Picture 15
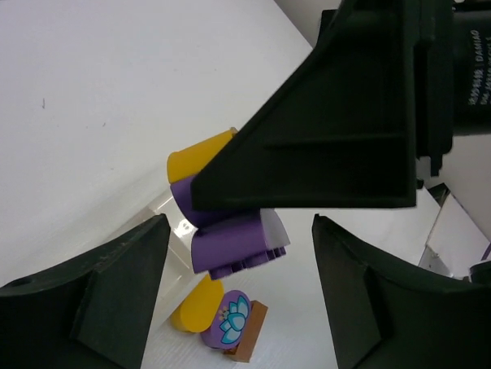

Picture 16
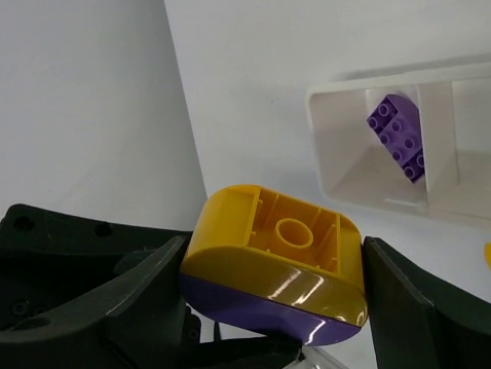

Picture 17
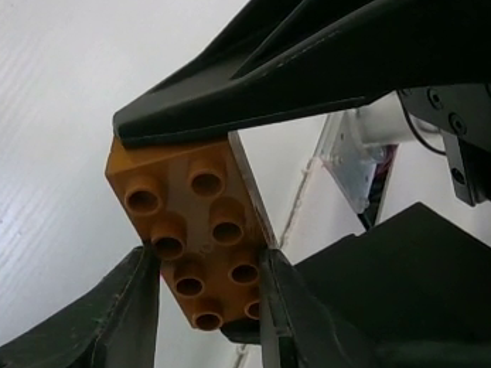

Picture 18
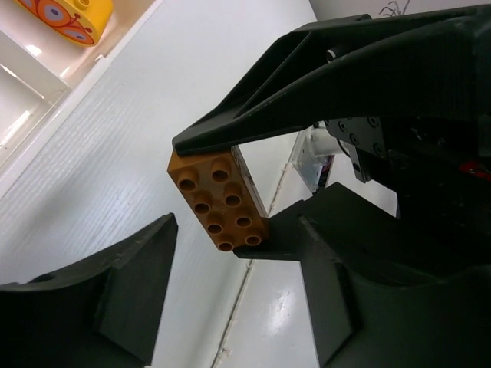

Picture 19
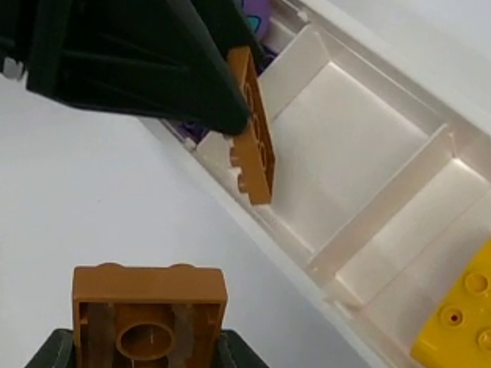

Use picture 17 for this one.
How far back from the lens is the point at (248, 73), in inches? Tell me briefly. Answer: Around 4.6 inches.
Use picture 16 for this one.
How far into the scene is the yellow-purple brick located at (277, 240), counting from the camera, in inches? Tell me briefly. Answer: I'd estimate 4.9 inches.
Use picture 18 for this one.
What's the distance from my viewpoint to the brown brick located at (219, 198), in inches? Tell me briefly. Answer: 5.8 inches or so.
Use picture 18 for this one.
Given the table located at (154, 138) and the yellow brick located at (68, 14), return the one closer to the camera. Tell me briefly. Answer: The yellow brick is in front.
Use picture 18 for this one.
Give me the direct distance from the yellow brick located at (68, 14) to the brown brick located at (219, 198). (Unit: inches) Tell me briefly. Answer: Roughly 7.1 inches in a straight line.
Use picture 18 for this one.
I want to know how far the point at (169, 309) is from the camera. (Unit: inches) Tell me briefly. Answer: Somewhere near 11.4 inches.
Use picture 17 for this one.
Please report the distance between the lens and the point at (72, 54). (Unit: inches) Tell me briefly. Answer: Its depth is about 11.3 inches.
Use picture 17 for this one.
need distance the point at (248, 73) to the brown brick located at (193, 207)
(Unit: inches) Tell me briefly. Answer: Looks like 1.5 inches.
